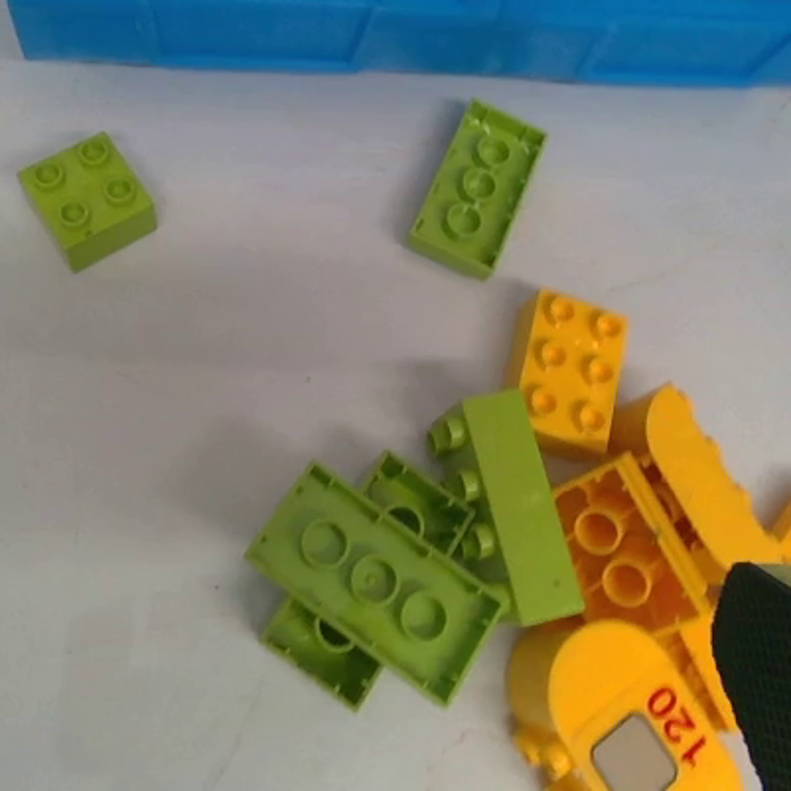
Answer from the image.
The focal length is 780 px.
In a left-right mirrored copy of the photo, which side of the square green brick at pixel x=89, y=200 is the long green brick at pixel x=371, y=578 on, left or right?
left

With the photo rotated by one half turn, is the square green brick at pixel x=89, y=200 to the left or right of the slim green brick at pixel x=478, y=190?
right

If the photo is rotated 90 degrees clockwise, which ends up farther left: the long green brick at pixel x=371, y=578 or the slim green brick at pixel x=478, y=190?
the long green brick

